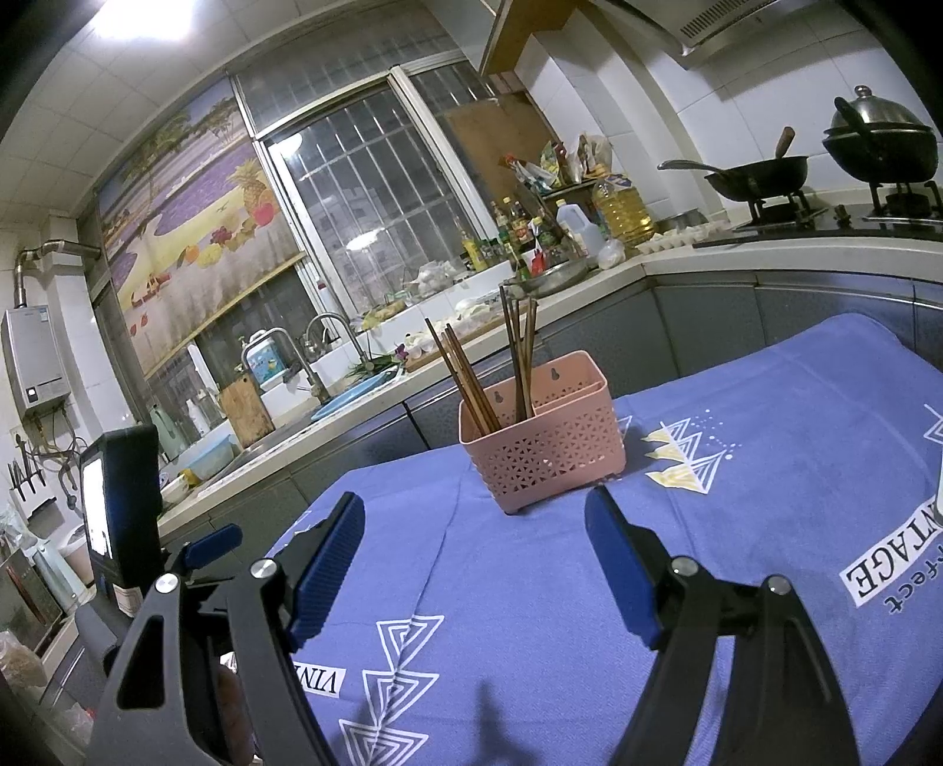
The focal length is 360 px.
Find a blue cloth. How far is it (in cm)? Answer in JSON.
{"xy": [476, 637], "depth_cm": 26.7}
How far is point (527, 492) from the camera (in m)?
0.392
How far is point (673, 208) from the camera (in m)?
1.085
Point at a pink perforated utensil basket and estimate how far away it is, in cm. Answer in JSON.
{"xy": [551, 453], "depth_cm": 37.1}
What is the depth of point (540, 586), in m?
0.291
